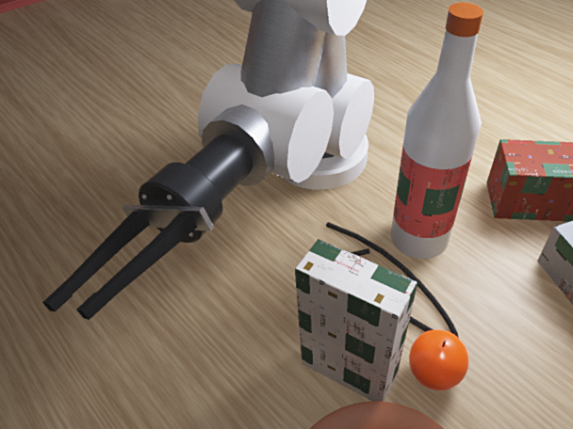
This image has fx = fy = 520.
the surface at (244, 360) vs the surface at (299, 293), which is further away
The surface at (244, 360)
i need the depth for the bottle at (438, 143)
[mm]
About 499 millimeters
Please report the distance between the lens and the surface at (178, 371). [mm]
About 551 millimeters
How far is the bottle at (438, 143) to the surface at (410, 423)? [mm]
About 273 millimeters
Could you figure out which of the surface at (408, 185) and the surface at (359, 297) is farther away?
The surface at (408, 185)
